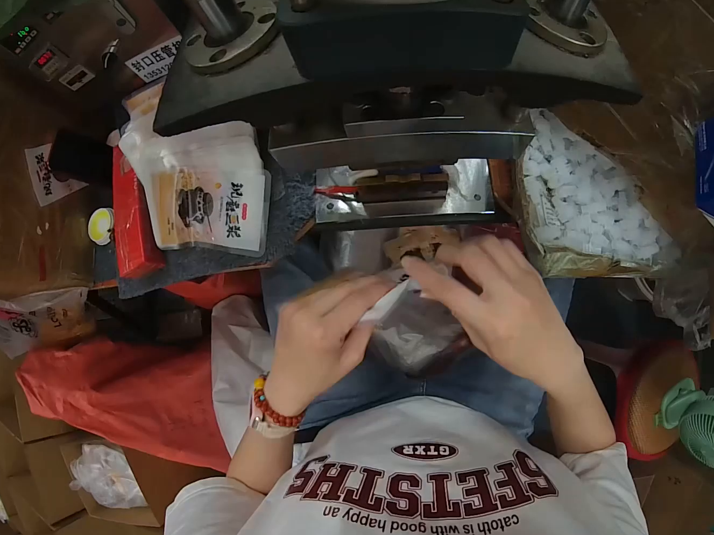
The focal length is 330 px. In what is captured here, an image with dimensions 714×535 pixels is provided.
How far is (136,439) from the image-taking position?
0.447 meters

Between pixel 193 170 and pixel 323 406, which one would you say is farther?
pixel 323 406

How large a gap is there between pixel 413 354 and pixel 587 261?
328 millimetres

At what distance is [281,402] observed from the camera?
26.9cm

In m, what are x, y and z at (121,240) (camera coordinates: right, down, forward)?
(-0.335, -0.046, 0.385)

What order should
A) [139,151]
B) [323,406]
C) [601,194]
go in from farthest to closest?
[323,406] → [139,151] → [601,194]

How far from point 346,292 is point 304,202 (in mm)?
188

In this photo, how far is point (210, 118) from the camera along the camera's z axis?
145 millimetres

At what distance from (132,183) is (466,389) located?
61.2 centimetres

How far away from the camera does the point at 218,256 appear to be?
1.362ft

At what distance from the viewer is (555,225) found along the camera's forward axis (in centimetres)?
33.8

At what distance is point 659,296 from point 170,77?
0.625 meters

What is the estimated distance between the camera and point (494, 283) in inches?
7.94

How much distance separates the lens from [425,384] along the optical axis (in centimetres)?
51.8

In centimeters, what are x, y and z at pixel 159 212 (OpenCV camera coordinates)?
(-26.5, -7.8, 38.6)

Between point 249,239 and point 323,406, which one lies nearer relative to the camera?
point 249,239

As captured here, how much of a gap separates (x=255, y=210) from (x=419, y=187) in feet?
0.648

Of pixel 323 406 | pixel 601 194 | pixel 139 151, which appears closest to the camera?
pixel 601 194

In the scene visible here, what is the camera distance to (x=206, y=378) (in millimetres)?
815

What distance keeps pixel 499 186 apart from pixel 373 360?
1.115ft

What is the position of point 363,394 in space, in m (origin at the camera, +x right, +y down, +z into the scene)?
(0.009, 0.206, 0.513)

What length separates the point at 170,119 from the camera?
0.137 metres
